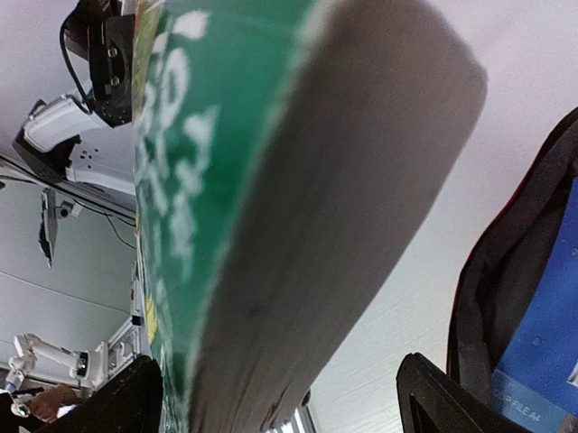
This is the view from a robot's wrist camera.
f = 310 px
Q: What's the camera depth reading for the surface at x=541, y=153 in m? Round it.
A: 0.19 metres
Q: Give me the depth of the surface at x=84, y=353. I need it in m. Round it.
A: 0.88 metres
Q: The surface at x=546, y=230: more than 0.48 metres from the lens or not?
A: no
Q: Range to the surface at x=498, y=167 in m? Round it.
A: 0.30 metres
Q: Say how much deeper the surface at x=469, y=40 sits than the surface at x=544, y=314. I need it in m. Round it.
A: 0.18 metres
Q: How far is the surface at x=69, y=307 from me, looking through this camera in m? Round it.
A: 1.53 metres
